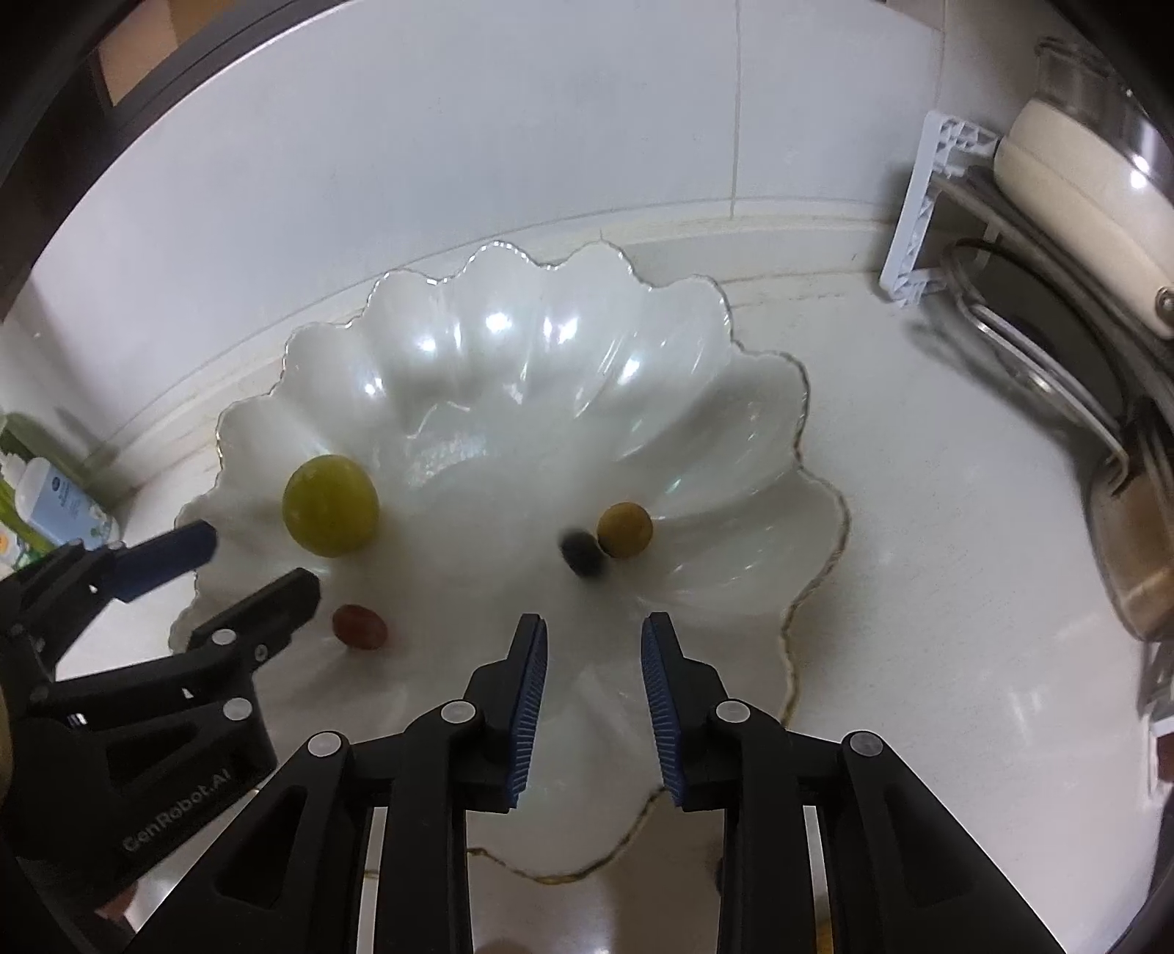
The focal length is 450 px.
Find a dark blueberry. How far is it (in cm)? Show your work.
Position in the image: (583, 552)
Endpoints: (568, 529), (596, 578)
Apparent size = √((596 − 568)² + (578 − 529)²) = 56 px
Actual size ≈ 2.5 cm
Distance = focal length × actual size / apparent size = 450 × 2.5 / 56 = 20.1 cm
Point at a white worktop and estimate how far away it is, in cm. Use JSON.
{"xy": [953, 558], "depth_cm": 17.9}
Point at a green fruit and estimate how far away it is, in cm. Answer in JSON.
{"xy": [332, 505], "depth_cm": 17.7}
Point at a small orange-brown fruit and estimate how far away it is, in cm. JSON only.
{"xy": [625, 529], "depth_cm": 18.0}
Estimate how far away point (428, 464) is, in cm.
22.8
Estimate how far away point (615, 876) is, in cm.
13.3
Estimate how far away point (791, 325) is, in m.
0.268
